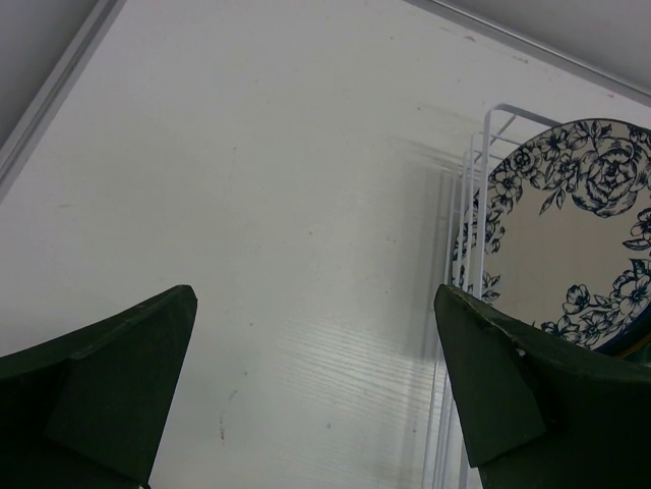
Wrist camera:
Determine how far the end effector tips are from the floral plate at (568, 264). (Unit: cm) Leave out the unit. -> 25.4
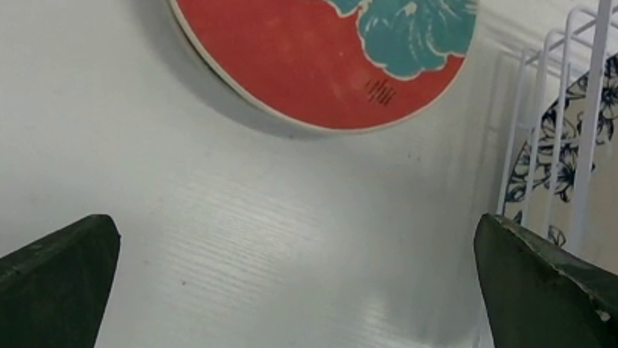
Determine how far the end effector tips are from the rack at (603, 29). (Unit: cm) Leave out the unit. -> 26.8
